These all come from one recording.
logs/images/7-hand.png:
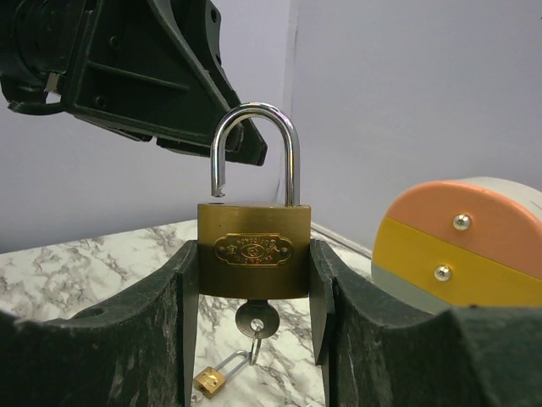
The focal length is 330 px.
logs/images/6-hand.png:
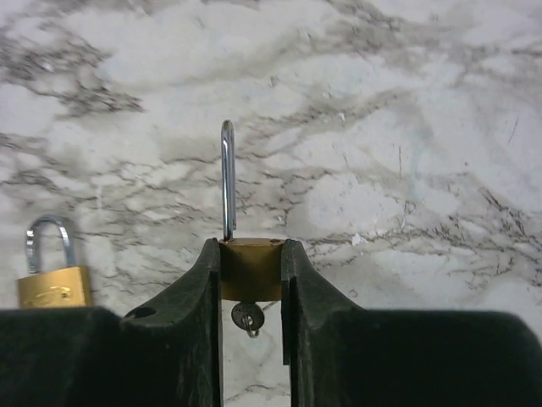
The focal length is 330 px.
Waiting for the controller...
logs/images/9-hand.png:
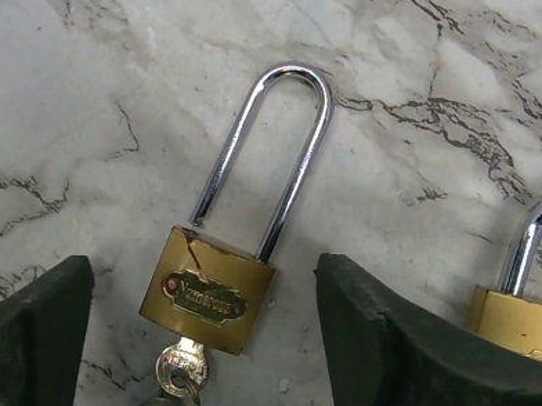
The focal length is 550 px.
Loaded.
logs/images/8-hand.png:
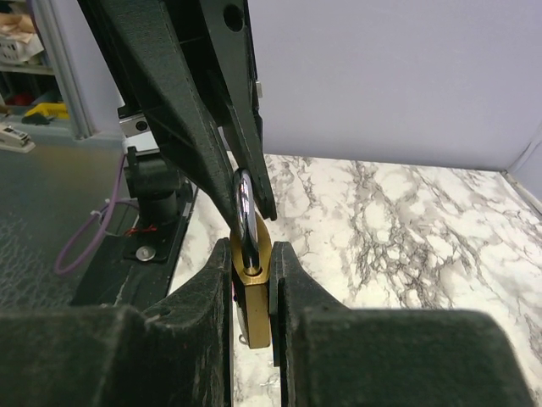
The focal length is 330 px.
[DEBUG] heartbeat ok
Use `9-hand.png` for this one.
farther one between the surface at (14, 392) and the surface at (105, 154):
The surface at (105, 154).
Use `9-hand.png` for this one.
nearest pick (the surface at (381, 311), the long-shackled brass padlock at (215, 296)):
The surface at (381, 311).
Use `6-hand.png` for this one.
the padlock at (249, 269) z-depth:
0.111 m.
